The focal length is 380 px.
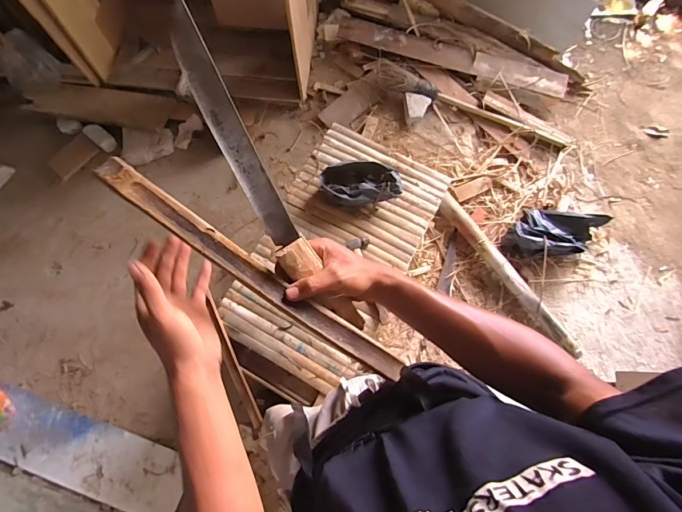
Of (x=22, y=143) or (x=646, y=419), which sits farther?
(x=22, y=143)

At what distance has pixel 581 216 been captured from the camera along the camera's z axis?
157.0 cm

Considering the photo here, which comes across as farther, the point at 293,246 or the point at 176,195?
the point at 176,195

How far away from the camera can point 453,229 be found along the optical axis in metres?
1.534

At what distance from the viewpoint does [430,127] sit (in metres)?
1.695

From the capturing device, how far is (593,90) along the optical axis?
1.795 meters

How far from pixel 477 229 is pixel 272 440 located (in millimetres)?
1135

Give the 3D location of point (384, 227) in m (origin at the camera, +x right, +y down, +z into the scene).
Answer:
(0.124, -0.080, 1.070)

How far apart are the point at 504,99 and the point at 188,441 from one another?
1808 mm

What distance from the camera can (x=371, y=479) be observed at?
337 millimetres

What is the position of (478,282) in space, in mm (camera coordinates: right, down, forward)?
(553, 104, 1514)

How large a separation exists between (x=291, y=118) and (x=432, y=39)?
2.394ft

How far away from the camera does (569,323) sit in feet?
4.921

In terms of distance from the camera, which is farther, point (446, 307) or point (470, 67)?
point (470, 67)

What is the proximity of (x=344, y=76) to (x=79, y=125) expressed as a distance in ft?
3.865

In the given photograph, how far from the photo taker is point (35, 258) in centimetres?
152.0

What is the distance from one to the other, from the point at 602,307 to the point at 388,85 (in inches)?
50.76

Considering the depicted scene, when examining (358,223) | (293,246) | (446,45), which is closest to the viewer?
(293,246)

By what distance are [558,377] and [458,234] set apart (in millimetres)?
1195

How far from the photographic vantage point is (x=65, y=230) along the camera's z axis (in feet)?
5.134

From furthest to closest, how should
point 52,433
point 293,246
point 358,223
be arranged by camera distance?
1. point 52,433
2. point 358,223
3. point 293,246

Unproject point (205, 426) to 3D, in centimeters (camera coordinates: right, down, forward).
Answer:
(-13.6, 17.0, 37.7)

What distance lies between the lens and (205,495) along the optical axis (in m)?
0.357
